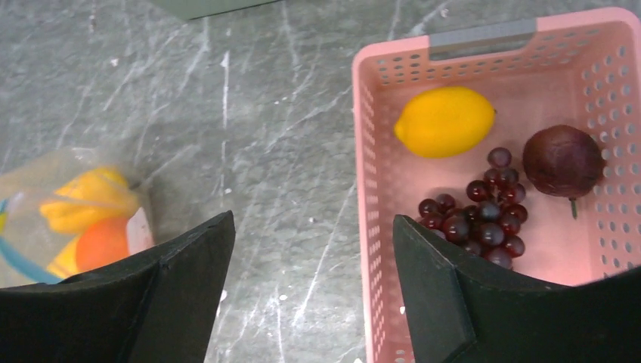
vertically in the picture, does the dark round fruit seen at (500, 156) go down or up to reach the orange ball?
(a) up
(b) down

b

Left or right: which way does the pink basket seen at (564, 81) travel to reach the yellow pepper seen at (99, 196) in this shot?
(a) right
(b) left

b

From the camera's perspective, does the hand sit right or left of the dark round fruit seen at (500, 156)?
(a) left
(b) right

a

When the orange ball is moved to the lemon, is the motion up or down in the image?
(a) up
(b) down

a

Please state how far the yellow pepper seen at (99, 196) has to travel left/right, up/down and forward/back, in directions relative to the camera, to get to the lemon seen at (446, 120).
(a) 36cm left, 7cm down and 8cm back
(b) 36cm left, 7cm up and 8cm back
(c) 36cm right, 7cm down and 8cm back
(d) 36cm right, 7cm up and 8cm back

d

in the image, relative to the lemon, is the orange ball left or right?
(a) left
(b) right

a

